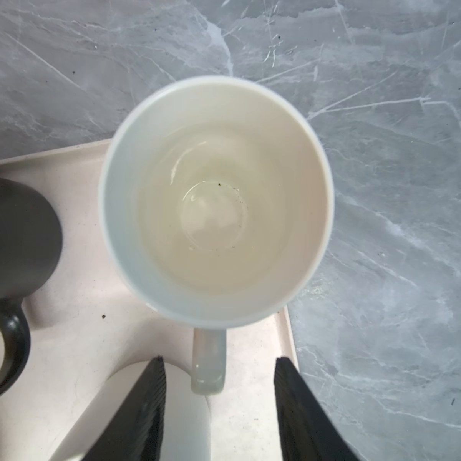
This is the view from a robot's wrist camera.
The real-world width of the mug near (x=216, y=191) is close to 8.0 cm.
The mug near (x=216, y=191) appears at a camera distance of 19.1 cm.
